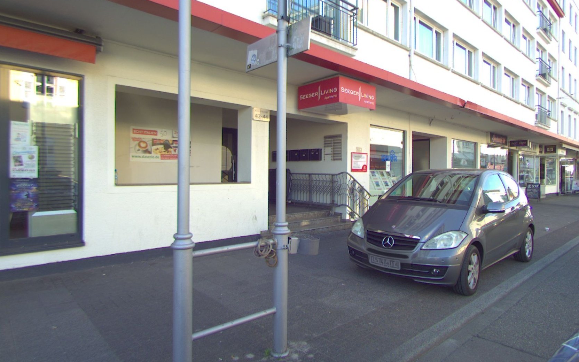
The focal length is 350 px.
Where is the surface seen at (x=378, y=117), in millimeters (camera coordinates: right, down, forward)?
(2577, -1750, 9856)

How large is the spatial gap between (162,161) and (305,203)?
4238mm

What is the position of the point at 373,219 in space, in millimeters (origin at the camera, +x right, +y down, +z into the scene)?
(1227, 535, 5032)

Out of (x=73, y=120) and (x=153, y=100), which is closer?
(x=73, y=120)

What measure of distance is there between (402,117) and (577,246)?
17.6 ft

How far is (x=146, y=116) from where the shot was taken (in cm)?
761

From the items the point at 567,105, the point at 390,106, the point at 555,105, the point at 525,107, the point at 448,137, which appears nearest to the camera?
the point at 390,106

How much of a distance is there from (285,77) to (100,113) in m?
5.57

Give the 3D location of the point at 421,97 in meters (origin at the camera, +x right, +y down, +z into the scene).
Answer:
(3.54, -2.14, 9.14)

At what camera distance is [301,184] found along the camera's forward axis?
10.2 meters

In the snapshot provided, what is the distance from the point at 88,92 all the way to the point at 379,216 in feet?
14.9

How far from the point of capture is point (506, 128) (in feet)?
50.0

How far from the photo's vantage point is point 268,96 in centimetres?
723

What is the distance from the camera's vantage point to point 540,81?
2114 centimetres

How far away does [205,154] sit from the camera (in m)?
8.39

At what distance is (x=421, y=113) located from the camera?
1147 centimetres

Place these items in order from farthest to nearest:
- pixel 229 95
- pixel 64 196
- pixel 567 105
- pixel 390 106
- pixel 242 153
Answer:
pixel 567 105 > pixel 390 106 > pixel 242 153 > pixel 229 95 > pixel 64 196

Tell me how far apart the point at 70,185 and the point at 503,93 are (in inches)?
729

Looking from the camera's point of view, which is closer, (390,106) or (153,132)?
(153,132)

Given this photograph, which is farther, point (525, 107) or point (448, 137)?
point (525, 107)

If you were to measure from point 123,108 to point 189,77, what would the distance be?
19.2ft

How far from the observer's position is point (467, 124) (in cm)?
1393

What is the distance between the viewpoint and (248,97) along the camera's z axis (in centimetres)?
694
